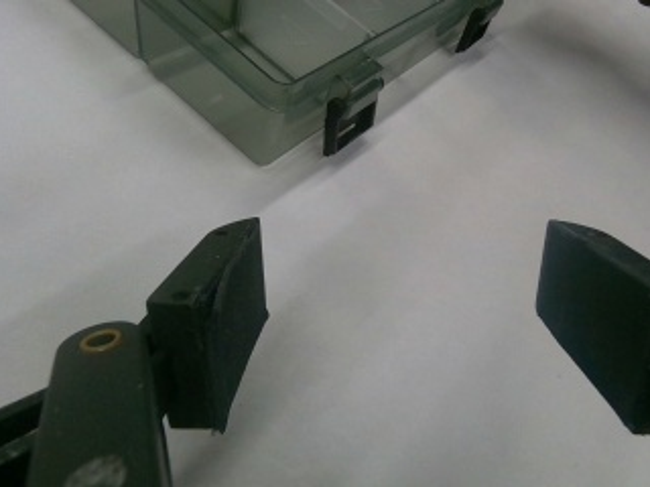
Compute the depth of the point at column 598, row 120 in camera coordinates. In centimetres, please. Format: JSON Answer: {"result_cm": 24.8}
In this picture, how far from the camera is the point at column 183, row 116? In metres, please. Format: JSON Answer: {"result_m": 0.167}
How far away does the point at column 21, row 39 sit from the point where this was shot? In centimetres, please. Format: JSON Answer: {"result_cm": 16.6}
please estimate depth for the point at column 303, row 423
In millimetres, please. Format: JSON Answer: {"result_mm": 126}
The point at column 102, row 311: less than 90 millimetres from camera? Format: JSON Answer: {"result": false}
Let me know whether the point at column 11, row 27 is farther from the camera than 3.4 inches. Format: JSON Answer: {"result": true}
